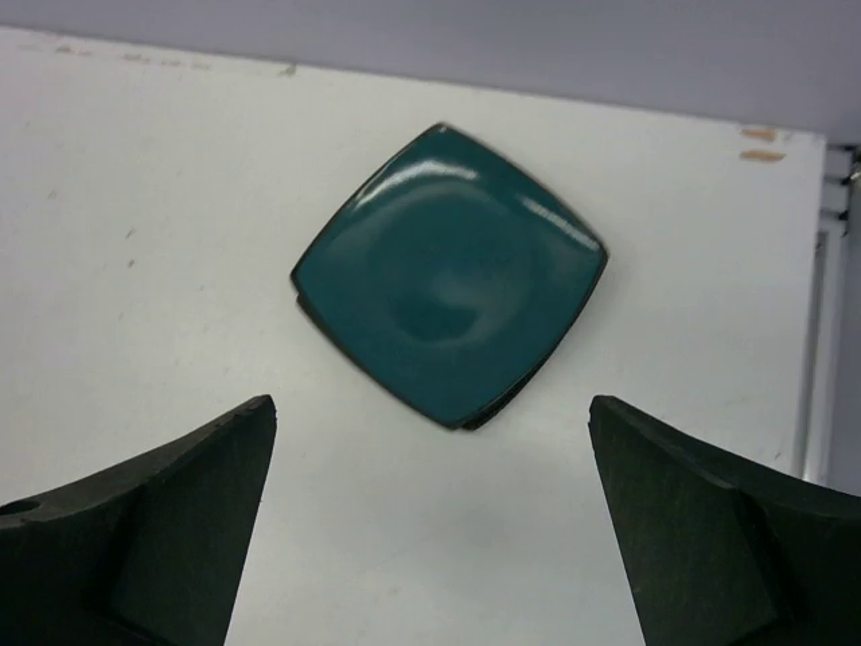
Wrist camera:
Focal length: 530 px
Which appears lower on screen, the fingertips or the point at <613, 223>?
the fingertips
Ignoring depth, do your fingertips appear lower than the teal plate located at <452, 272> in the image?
yes
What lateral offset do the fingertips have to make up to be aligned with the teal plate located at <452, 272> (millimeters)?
right 15
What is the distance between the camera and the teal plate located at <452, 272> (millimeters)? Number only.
391
